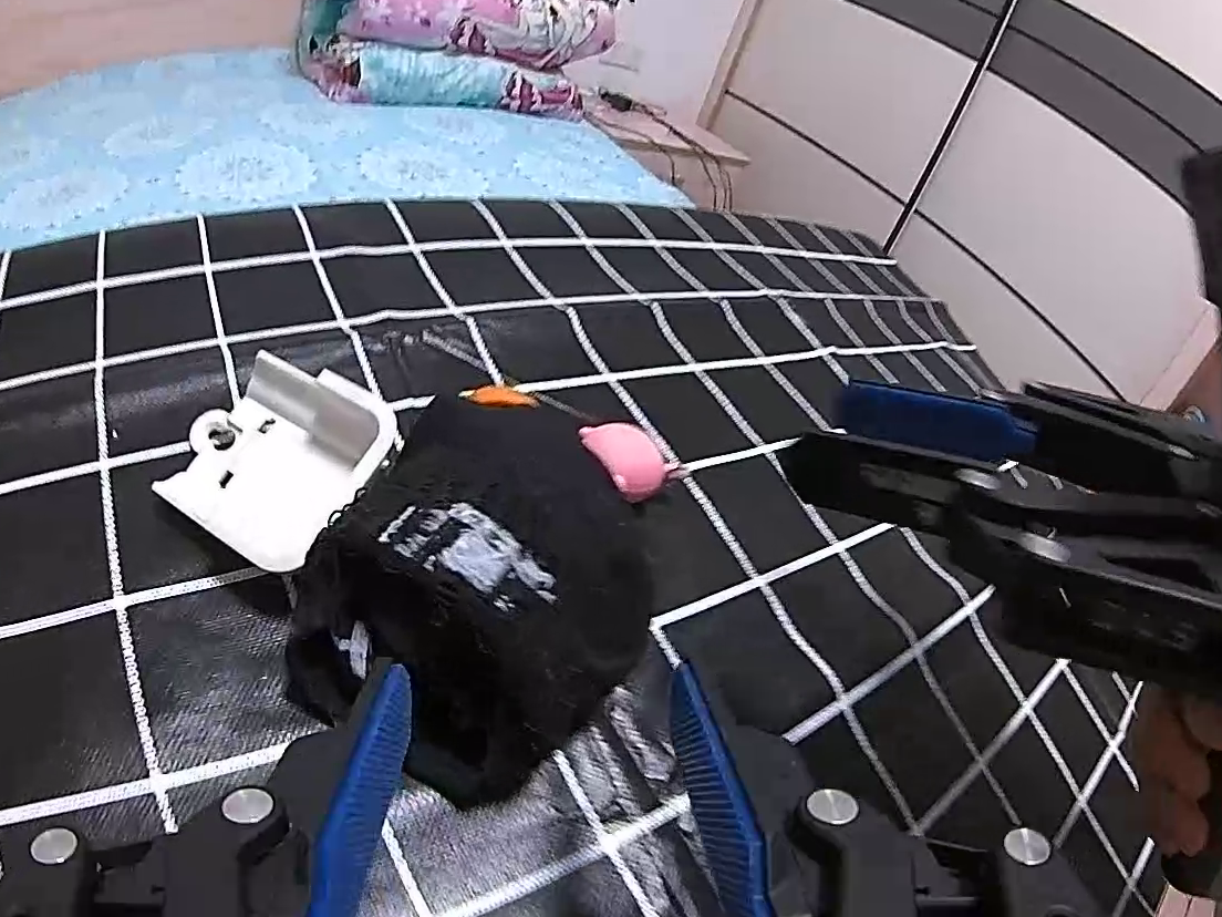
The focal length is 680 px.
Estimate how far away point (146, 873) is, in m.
0.06
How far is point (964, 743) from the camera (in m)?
0.20
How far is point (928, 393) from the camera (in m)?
0.17
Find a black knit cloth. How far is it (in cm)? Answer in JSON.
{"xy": [489, 563], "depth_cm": 13.6}
